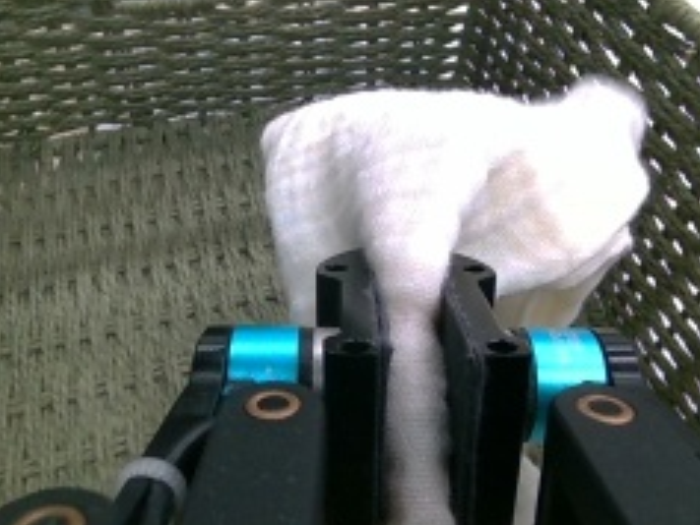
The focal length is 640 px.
Question: The spot at (674, 7) farther than the spot at (397, 317) by, in centimetres? Answer in a sentence.
Answer: My estimate is 9 cm.

Question: The spot at (536, 33) farther than the spot at (488, 355) by, in centimetres? Answer in a sentence.
Answer: My estimate is 19 cm.

Question: The spot at (347, 89) farther than the spot at (81, 429) by, in centimetres? Answer in a sentence.
Answer: My estimate is 11 cm.

Question: How far does the camera sit from the spot at (101, 237), in centimetres? Tell me briefly.
Answer: 27 cm, roughly.

Question: how far is the spot at (347, 89) from the spot at (81, 429) in real life
Give it in centimetres. Tell me briefly.
Answer: Somewhere around 21 cm.

